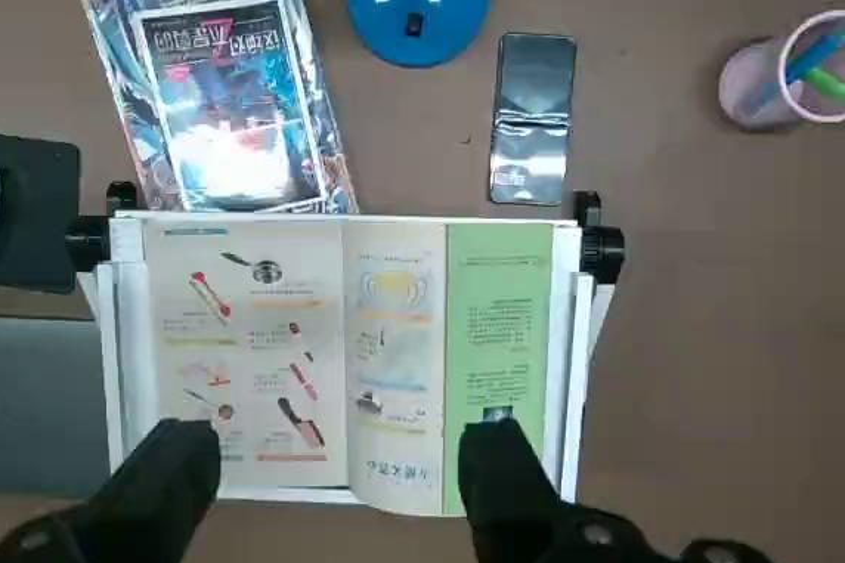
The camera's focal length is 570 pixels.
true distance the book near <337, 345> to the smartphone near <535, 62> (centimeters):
34
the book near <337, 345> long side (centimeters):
33
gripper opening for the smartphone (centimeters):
8
